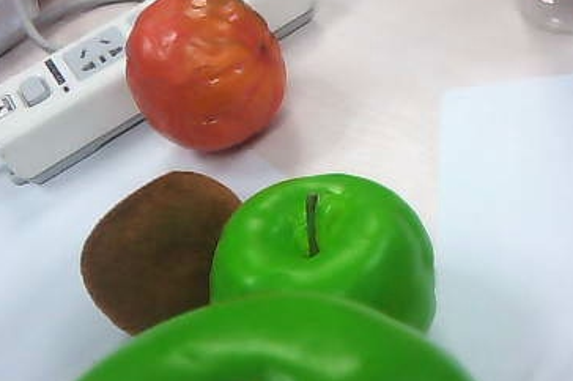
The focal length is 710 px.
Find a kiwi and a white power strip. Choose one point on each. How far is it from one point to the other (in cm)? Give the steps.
Kiwi: at (150, 251), depth ≈ 26.8 cm
White power strip: at (52, 114), depth ≈ 37.6 cm
Gap across the image ≈ 10.7 cm
Depth gap = 37.6 - 26.8 = 10.8 cm
Straight-line distance = √(gap across the image² + depth gap²) = √(10.7² + 10.8²) = 15.2 cm
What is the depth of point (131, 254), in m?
0.269
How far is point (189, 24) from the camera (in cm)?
31.9
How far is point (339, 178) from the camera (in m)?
0.249
